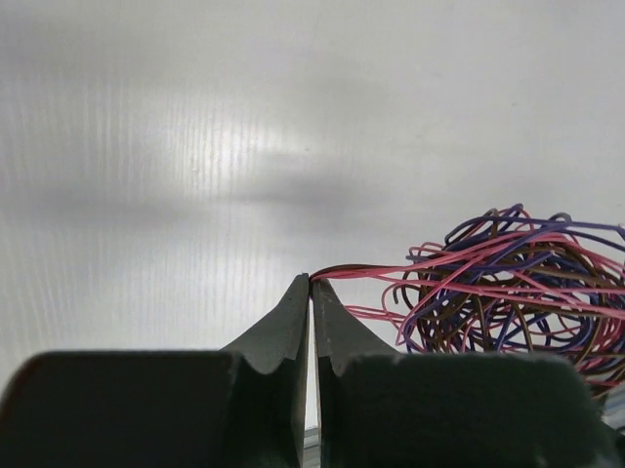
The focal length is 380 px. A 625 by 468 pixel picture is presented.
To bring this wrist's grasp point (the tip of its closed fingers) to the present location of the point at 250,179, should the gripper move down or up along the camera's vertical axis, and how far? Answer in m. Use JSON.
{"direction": "up", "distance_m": 0.052}

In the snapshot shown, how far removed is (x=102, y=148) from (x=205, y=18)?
0.08 m

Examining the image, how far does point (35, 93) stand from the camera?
0.17 meters

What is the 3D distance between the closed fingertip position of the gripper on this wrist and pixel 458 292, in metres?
0.06

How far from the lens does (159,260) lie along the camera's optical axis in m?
0.21

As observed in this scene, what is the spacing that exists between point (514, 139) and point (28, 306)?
13.55 inches

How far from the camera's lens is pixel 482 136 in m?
0.29

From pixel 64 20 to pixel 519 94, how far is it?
0.30 metres

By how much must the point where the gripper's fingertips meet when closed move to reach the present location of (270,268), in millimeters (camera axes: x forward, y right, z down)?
(90, -25, 1)

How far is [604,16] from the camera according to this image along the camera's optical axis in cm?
31.9

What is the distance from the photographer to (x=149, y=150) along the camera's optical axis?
193 mm

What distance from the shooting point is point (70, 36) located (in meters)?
0.17

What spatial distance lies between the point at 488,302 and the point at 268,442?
125 millimetres

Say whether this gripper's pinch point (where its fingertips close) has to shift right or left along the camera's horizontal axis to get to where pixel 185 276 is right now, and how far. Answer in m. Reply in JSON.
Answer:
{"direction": "left", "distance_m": 0.072}

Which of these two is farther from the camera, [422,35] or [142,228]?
[422,35]

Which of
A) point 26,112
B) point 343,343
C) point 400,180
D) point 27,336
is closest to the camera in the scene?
point 343,343

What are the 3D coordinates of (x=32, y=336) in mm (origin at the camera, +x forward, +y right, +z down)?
(190, -142, 49)

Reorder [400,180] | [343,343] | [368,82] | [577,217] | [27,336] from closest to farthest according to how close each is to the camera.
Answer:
[343,343], [27,336], [368,82], [400,180], [577,217]

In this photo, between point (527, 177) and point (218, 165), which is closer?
point (218, 165)

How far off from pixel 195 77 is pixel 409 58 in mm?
137

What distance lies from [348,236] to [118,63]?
0.530ft

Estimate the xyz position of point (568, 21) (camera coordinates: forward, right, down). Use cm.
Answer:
(30.2, 20.3, -17.4)

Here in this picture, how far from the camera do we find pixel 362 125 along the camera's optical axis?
0.24m

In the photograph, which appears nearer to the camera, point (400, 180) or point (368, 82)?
point (368, 82)

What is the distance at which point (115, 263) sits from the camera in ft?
0.65

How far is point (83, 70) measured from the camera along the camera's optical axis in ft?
0.57

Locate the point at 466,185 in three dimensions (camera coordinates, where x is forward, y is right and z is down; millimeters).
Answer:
(295, 117, -42)
